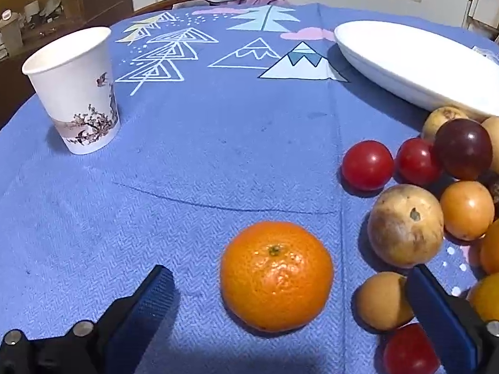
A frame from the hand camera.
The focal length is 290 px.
Query: If a tool sweeps the paper cup at (76, 88) leftward in the camera image, does the paper cup at (76, 88) get closer to the mandarin at (277, 275)?
Result: no
Query: Measuring sideways from the paper cup at (76, 88), which edge of the frame, right or left, could a ruler reach in the shortest distance?
Result: left
